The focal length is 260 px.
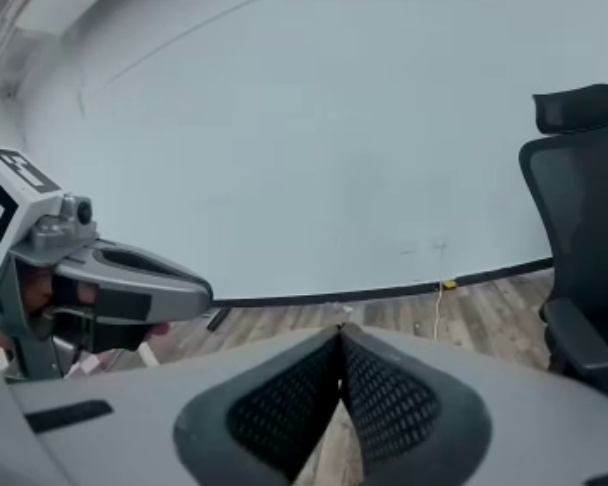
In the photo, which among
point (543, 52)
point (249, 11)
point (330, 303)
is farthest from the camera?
point (330, 303)

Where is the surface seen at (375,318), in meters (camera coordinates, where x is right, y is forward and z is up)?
(0.429, 1.562, -0.475)

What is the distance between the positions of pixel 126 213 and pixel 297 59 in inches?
77.07

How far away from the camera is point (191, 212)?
1903 mm

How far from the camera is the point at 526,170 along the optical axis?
1.870ft

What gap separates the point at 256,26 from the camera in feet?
4.092

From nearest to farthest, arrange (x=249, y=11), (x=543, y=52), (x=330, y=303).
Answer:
(x=543, y=52)
(x=249, y=11)
(x=330, y=303)

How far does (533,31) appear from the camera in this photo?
31.20 inches

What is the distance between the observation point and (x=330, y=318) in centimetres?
170.8

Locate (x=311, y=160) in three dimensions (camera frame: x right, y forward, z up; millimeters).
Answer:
(39, 1488, 487)

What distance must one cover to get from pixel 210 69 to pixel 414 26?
1286 millimetres

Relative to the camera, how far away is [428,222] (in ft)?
4.713

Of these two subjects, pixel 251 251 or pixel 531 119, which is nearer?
pixel 531 119

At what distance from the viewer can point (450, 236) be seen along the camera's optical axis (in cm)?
142.9

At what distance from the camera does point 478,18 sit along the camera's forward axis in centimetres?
87.5

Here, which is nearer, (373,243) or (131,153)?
(373,243)

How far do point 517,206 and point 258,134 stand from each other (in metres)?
1.663

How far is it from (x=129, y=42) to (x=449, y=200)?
261.7cm

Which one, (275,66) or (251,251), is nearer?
(275,66)

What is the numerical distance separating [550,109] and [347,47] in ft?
3.553

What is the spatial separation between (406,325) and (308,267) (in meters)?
0.741

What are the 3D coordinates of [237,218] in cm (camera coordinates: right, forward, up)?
(-46.1, 180.3, 16.0)

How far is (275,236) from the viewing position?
5.812 ft
